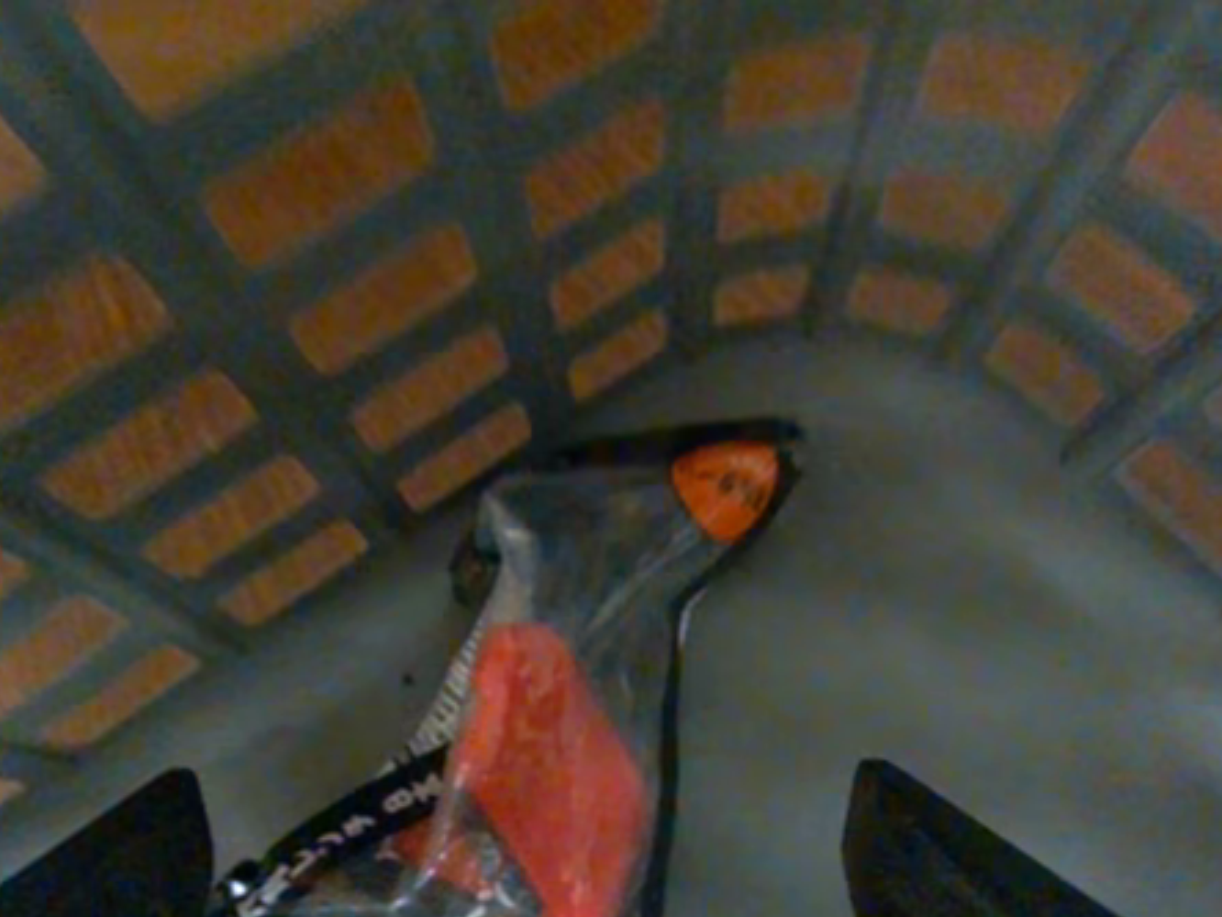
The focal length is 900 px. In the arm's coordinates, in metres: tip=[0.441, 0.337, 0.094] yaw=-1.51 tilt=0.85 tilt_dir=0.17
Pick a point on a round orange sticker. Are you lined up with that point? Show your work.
Round orange sticker: at (725, 477)
Where the gripper would land, going straight down: (557, 827)
Error right in the picture ≈ 0.027 m
Error up in the picture ≈ 0.053 m
Picture right, in the arm's axes = (cos(yaw), sin(yaw)) = (cos(-1.51), sin(-1.51)) = (0.061, -0.998)
Picture up, in the arm's axes = (-sin(yaw), cos(yaw)) = (0.998, 0.061)
Move = error right · picture right + error up · picture up = 0.027 · (0.061, -0.998) + 0.053 · (0.998, 0.061) = (0.055, -0.024) m
Goal = tip + move = (0.441, 0.337) + (0.055, -0.024) = (0.496, 0.313) m
Length of the move = √(0.055² + (-0.024)²) = 0.060 m
Lined up (within 0.02 m)? 0.060 ≥ 0.02, so no
